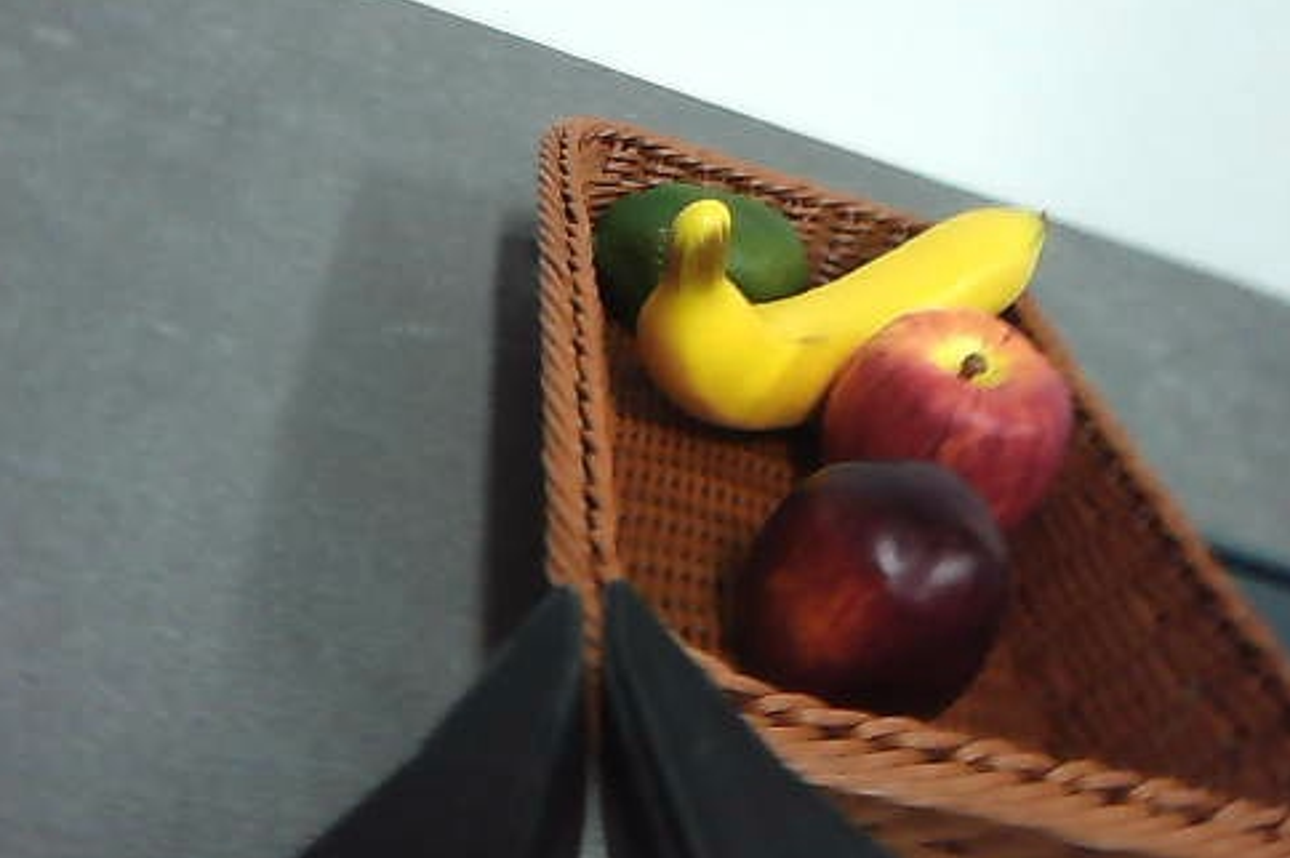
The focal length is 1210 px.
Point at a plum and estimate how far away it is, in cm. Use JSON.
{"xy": [872, 587], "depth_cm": 27.8}
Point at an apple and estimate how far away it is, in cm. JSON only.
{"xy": [952, 417], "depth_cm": 34.0}
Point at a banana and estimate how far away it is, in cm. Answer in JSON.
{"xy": [800, 331], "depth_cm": 38.6}
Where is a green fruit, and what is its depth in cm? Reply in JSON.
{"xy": [641, 246], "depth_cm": 41.2}
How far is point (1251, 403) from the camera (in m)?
0.65
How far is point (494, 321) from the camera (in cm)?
43.0
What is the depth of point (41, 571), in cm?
26.9
